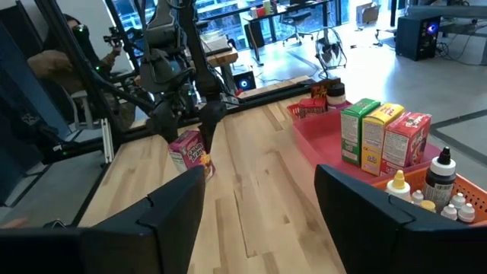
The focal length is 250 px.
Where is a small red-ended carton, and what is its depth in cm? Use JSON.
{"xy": [408, 130], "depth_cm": 39.0}
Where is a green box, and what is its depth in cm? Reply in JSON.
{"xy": [352, 115], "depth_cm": 47.0}
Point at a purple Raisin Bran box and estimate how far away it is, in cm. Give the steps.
Location: (188, 154)
Edge pixels: (175, 164), (205, 152)
Apparent span = sqrt((205 - 175)**2 + (164 - 152)**2) = 32 px
Actual span ~ 7.1 cm
Depth = focal length * actual span / apparent span = 250 * 7.1 / 32 = 55.5 cm
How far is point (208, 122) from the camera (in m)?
0.504
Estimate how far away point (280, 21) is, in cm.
450.6
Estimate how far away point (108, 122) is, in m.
0.829
